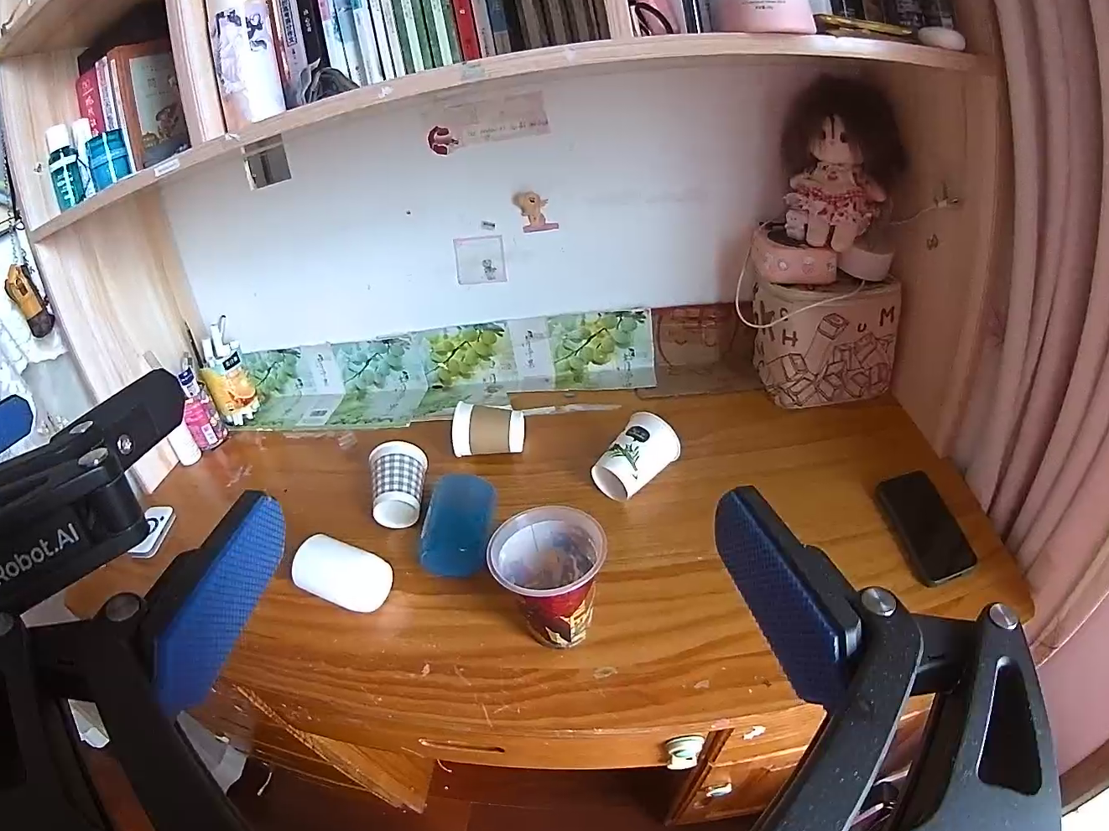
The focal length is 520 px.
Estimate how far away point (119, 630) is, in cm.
6.0
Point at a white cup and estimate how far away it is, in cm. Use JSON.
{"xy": [341, 573], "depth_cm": 44.6}
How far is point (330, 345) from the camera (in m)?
0.84
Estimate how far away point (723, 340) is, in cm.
74.2
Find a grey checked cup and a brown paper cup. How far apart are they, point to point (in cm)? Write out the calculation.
Grey checked cup: at (396, 482), depth ≈ 55.5 cm
Brown paper cup: at (488, 428), depth ≈ 63.5 cm
Difference in the image plane ≈ 11.3 cm
Depth difference = 63.5 - 55.5 = 8.0 cm
Distance = √(difference in the image plane² + depth difference²) = √(11.3² + 8.0²) = 13.8 cm
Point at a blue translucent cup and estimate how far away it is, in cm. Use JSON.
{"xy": [457, 524], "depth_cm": 48.9}
